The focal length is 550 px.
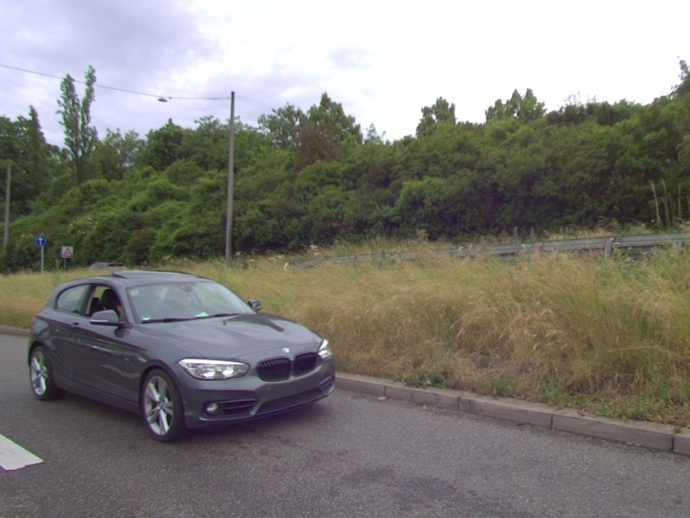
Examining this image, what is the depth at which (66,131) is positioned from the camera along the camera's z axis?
68.0 metres

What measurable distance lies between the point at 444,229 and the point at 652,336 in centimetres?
2270

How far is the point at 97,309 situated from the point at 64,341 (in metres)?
0.49

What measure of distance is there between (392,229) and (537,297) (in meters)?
23.5

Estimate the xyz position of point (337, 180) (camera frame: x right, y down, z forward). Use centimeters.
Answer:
(-40, -493, 3581)

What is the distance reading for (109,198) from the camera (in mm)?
54333

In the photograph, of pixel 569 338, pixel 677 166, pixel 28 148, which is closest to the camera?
pixel 569 338

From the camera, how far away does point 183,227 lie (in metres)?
41.3

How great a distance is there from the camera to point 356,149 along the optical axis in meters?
44.4

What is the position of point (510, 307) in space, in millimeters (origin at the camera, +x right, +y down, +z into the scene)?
(2147, 612, 6900)

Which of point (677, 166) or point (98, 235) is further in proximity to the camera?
point (98, 235)

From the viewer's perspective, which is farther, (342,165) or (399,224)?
(342,165)

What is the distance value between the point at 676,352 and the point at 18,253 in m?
57.9

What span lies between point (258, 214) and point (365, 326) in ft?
90.1

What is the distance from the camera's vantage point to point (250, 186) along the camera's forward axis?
145ft

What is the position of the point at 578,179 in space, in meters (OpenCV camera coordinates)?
(9.95, -3.28, 22.43)

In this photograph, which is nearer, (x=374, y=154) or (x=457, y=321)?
(x=457, y=321)

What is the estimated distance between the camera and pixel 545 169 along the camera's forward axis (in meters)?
23.5

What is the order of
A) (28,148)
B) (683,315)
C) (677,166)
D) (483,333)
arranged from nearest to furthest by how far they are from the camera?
1. (683,315)
2. (483,333)
3. (677,166)
4. (28,148)

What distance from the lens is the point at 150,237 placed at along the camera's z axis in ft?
142

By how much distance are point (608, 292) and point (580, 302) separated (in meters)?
0.60

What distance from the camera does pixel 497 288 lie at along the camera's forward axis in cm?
787

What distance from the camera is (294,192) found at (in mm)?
35557
